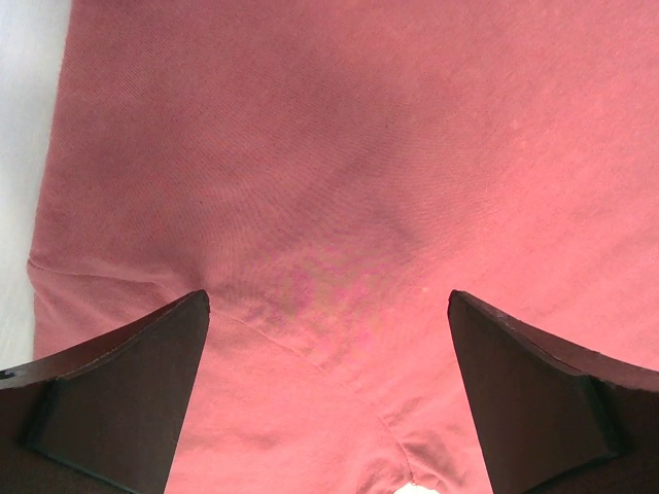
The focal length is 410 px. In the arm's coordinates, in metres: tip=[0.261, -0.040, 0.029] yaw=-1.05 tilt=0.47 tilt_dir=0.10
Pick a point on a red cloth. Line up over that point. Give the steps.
Red cloth: at (327, 165)
Going straight down, the gripper lands at: (318, 274)
Offset right in the image ≈ 0.004 m
Offset up in the image ≈ 0.045 m
Image right, in the arm's axes = (cos(yaw), sin(yaw)) = (cos(-1.05), sin(-1.05)) = (0.498, -0.867)
Image up, in the arm's axes = (-sin(yaw), cos(yaw)) = (0.867, 0.498)
Move = offset right × image right + offset up × image up = 0.004 × (0.498, -0.867) + 0.045 × (0.867, 0.498) = (0.041, 0.019) m
Target = tip + move = (0.261, -0.040) + (0.041, 0.019) = (0.302, -0.021) m
Distance to move = √(0.041² + 0.019²) = 0.045 m
Lined up to begin with (within 0.02 m)? 0.045 ≥ 0.02, so no
